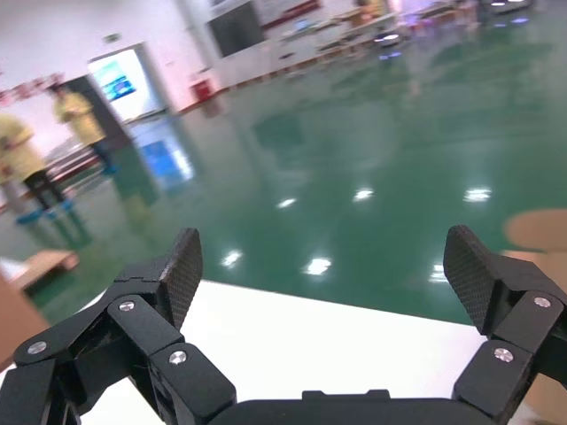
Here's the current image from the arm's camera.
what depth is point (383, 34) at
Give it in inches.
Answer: About 213.8 inches.
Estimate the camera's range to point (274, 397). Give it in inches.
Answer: About 19.7 inches.
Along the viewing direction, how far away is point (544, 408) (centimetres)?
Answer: About 30.5 centimetres.
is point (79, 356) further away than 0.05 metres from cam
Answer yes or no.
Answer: Yes.
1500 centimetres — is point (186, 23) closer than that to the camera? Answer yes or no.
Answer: Yes.
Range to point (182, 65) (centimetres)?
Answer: About 680.2 centimetres.
